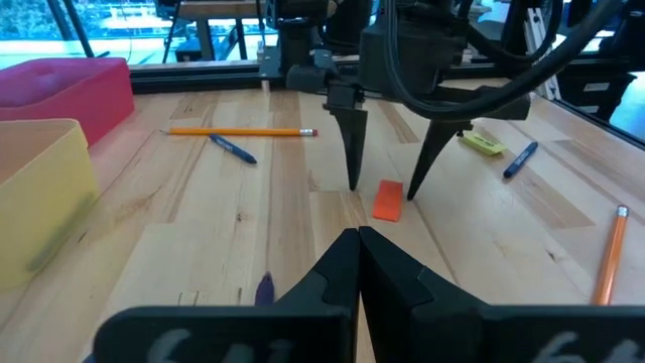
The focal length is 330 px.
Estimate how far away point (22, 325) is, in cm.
18.8
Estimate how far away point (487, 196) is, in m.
0.287
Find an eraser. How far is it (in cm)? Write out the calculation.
Pixel: (474, 140)
Edge pixels: (462, 136), (500, 152)
Size in pixels = sqrt((500 - 462)^2 + (152 - 136)^2) = 41 px
Actual size: about 4.4 cm
Distance from the camera = focal length * actual size / size in pixels = 330 * 4.4 / 41 = 35.4 cm
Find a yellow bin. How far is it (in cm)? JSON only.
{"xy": [47, 182], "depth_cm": 22.4}
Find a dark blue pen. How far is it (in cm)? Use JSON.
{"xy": [514, 167], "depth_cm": 31.4}
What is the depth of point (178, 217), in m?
0.267
